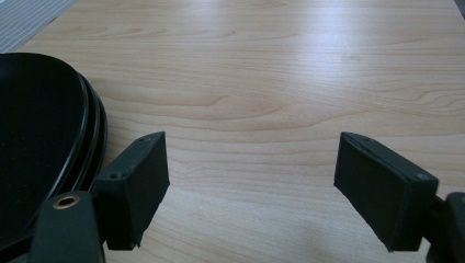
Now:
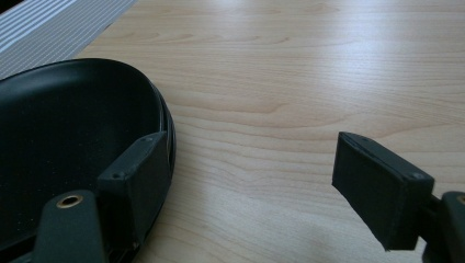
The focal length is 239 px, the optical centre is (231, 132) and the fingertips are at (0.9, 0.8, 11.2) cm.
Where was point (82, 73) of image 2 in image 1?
[11, 69]
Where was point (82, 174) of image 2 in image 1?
[4, 175]
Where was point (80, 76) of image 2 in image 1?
[9, 72]
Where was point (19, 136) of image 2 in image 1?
out of view
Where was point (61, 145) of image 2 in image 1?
out of view
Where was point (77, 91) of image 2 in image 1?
[7, 88]
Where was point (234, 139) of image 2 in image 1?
[172, 133]
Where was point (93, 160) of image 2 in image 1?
[17, 160]
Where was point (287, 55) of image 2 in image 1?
[234, 48]
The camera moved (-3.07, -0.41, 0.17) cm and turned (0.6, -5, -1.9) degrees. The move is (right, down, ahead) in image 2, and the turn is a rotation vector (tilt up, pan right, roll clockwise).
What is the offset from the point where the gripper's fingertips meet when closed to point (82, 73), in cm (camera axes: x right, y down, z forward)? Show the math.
In image 1: (11, 69)
Lens distortion: small
With the camera's turn undone = (11, 69) rotated by (-0.6, 5, 1.9) degrees = (49, 70)
Shift in x = 49 - 82 = -33 px
Pixels from centre = 49 - 231 = -182 px
Depth = (focal length * move right - pixels from centre * move ahead) / shift = (239 * (-3.07) - (-182) * 0.17) / (-33) = (-733.73 - (-30.94)) / (-33) = -702.79 / (-33) = 21.3 cm
Right of the camera = (x - centre x) * depth / focal length = (82 - 231) * 21.3 / 239 = -13.3 cm
Down from the camera = (y - centre y) * depth / focal length = (73 - 132) * 21.3 / 239 = -5.3 cm
From the fingertips = (right, down, depth) - fingertips = (-13.3, -5.3, 21.3) - (0.9, 0.8, 11.2) = (-14.2, -6.1, 10.1) cm
Between the fingers? no
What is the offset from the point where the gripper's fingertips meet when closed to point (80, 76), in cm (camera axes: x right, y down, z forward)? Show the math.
In image 1: (9, 72)
Lens distortion: small
With the camera's turn undone = (9, 72) rotated by (-0.6, 5, 1.9) degrees = (47, 72)
Shift in x = 47 - 80 = -33 px
Pixels from centre = 47 - 231 = -184 px
Depth = (focal length * move right - pixels from centre * move ahead) / shift = (239 * (-3.07) - (-184) * 0.17) / (-33) = (-733.73 - (-31.28)) / (-33) = -702.45 / (-33) = 21.3 cm
Right of the camera: about -13.6 cm
Down from the camera: about -5.1 cm
From the fingertips = (right, down, depth) - fingertips = (-13.6, -5.1, 21.3) - (0.9, 0.8, 11.2) = (-14.5, -5.9, 10.1) cm
Between the fingers? no
